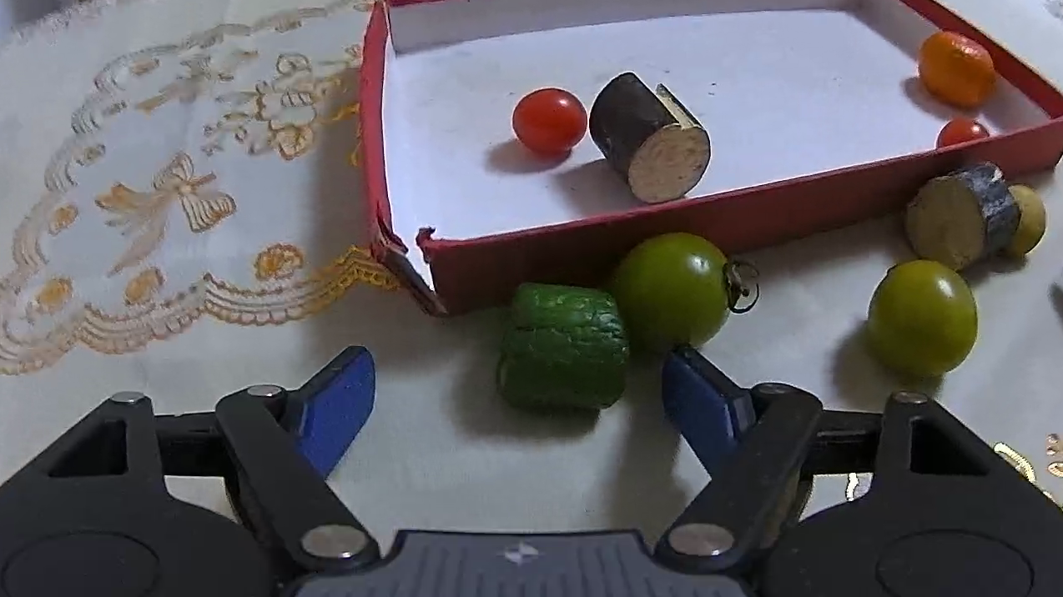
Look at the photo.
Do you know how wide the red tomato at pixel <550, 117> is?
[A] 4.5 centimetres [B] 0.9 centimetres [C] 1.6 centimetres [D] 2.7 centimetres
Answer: [D] 2.7 centimetres
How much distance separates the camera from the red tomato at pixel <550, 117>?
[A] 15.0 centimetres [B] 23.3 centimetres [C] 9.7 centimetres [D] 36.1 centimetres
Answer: [B] 23.3 centimetres
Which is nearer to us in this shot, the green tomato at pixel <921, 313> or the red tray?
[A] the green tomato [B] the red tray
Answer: [A] the green tomato
